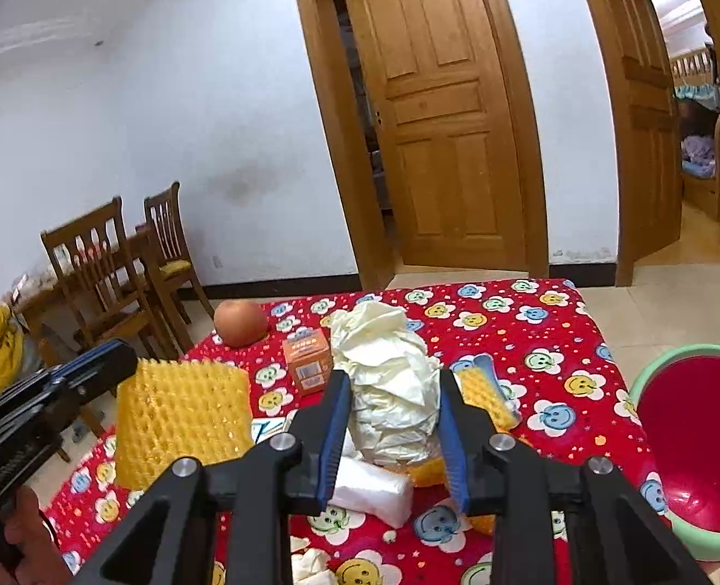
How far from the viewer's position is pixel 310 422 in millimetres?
88

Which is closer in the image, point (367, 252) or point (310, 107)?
point (310, 107)

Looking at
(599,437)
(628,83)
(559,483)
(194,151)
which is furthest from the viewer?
(194,151)

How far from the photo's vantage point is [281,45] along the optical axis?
1359 mm

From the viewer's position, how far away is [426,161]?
1.714 m

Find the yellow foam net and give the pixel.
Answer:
[184, 415]

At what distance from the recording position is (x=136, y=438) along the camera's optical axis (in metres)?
0.127

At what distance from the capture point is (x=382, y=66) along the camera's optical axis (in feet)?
5.148

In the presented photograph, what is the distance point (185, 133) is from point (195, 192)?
414 mm

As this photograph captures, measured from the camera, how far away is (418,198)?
1.854 m

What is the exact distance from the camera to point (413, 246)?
6.614 feet

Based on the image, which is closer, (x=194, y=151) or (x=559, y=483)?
(x=559, y=483)

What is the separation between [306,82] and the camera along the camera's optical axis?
4.672 ft

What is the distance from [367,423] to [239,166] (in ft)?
6.544

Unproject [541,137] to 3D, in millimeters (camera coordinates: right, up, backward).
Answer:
(745, 657, -1147)

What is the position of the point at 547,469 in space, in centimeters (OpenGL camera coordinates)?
(4.5, -4.4, -6.5)

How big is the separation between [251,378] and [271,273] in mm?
1785

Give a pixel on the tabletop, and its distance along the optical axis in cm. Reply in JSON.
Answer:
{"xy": [542, 352], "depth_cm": 28.8}

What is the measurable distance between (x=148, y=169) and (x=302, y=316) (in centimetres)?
237.6

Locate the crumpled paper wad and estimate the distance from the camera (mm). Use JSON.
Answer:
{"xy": [389, 385], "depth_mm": 107}
